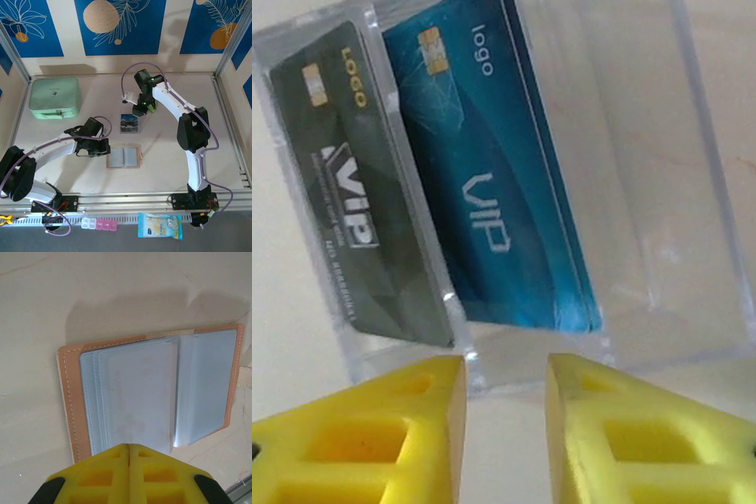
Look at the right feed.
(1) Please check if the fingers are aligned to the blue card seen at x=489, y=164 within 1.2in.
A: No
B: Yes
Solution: B
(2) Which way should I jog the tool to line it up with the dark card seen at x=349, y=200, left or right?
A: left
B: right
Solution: A
